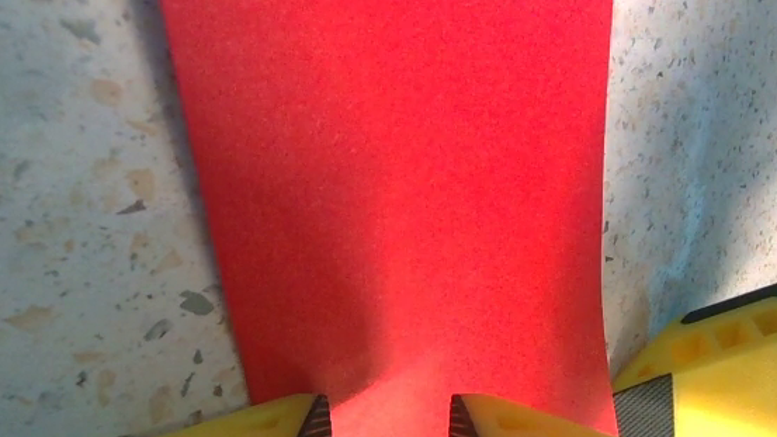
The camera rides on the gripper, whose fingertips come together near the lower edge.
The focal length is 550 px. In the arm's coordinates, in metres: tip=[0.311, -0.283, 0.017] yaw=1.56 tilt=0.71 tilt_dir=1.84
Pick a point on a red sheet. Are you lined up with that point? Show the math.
Red sheet: at (389, 44)
Spot straight below the gripper: (361, 399)
Offset right in the image ~ 0.005 m
Offset up in the image ~ 0.061 m
Image right, in the arm's axes = (cos(yaw), sin(yaw)) = (cos(1.56), sin(1.56)) = (0.011, 1.000)
Image up, in the arm's axes = (-sin(yaw), cos(yaw)) = (-1.000, 0.011)
Move = offset right * image right + offset up * image up = 0.005 * (0.011, 1.000) + 0.061 * (-1.000, 0.011) = (-0.061, 0.006) m
Target = tip + move = (0.311, -0.283) + (-0.061, 0.006) = (0.250, -0.277) m
Distance to move = sqrt((-0.061)**2 + 0.006**2) = 0.061 m
Lined up (within 0.02 m)? 0.061 >= 0.02, so no
